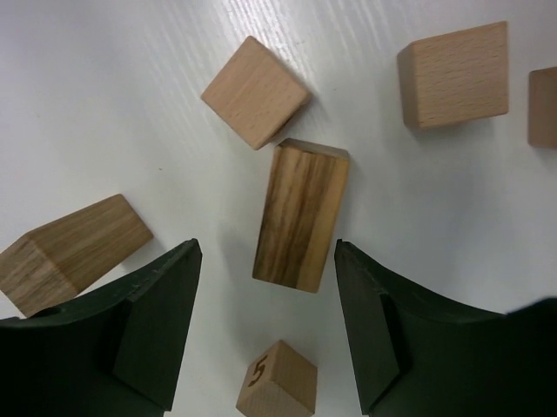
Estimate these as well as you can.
the wood block at (308, 171) forward offset from fingertips along the gripper's axis:
0.013 metres
the wood block at (308, 171) left or right of hand:
right
depth to the small cube at (279, 388):
0.166 metres
